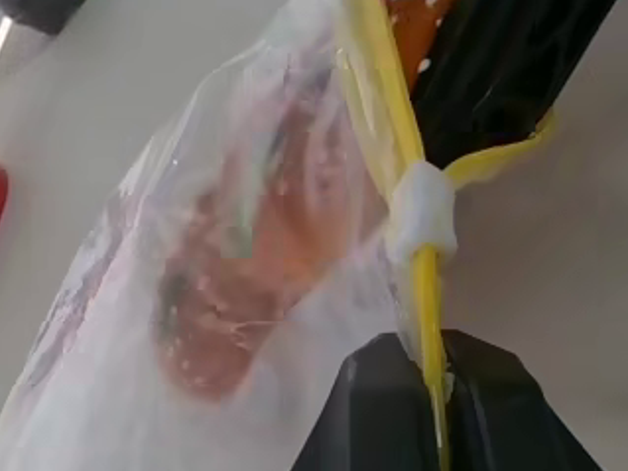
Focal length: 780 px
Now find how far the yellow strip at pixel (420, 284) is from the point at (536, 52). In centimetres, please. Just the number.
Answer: 6.7
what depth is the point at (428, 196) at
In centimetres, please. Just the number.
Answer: 9.5
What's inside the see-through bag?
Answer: A reddish-brown item is inside the bag.
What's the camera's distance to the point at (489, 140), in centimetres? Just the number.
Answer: 14.6
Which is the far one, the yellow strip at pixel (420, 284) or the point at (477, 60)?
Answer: point at (477, 60)
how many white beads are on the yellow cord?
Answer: One
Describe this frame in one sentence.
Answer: A close-up of black gripper fingers at a yellow tie with a white bead on it, beside a translucent plastic bag holding something reddish-brown, over a pale surface.
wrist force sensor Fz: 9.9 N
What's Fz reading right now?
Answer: 9.9 N
